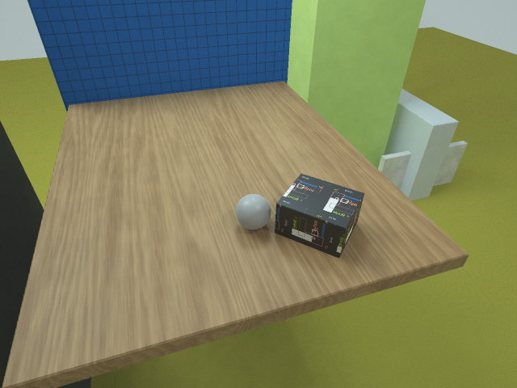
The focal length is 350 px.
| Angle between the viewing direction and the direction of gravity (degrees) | 52 |
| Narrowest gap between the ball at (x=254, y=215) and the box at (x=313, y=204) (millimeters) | 11 |
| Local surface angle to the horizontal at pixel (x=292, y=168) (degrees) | 0 |
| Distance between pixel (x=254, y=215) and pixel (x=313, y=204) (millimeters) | 89 |
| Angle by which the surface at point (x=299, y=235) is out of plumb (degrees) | 0 |
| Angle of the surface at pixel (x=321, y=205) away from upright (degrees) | 90 |
